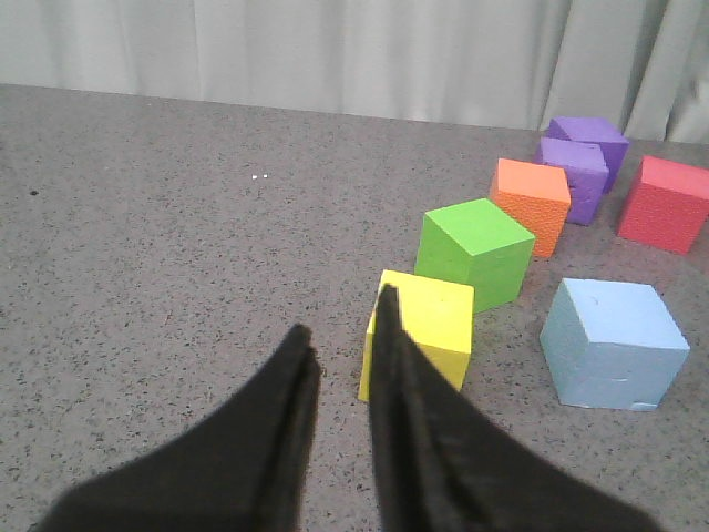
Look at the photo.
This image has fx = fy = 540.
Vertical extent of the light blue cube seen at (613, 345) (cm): 6
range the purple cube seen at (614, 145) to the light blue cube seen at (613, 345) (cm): 30
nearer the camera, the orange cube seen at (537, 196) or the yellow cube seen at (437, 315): yellow cube
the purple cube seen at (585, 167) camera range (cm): 50
